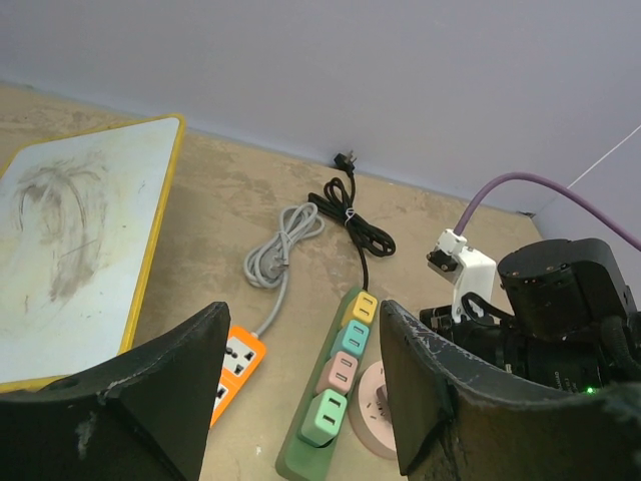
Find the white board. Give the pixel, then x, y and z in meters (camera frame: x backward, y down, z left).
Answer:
(80,220), at (-0.357, -0.021, 0.227)

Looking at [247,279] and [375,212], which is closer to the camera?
[247,279]

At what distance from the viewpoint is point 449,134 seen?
0.756 meters

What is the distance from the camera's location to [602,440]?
0.126ft

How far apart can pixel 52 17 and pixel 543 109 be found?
2.679 ft

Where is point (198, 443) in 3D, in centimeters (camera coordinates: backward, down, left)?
(-11.1, 5.7, 3.6)

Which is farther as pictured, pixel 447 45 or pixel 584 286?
pixel 447 45

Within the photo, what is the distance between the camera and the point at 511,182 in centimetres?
88.3

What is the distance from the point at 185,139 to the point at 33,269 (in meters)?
0.349

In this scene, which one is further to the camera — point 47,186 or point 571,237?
point 571,237

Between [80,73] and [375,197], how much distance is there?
20.35 inches

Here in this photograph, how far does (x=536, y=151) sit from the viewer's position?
32.34 inches

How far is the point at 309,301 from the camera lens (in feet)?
1.741

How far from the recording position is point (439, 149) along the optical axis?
2.567ft

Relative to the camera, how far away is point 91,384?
0.072 meters

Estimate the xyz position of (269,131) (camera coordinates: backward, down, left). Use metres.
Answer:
(-0.701, -0.202, 0.100)

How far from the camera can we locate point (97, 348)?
273mm

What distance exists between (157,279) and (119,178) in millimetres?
131
